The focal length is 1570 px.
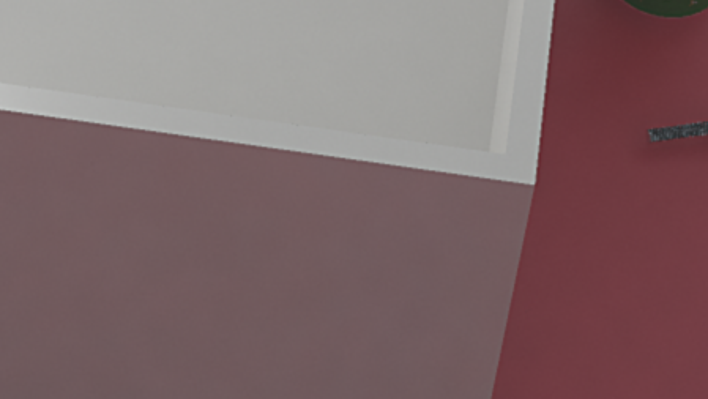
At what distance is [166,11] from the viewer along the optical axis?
67.3cm

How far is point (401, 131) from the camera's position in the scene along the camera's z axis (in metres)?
0.639

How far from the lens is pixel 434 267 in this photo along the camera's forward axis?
15.51 inches

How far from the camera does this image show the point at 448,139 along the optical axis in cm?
63.8

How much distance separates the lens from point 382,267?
0.398 metres

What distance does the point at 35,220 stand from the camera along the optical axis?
0.404 metres

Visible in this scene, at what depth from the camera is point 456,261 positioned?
0.390 metres

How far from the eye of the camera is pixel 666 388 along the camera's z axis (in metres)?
0.578
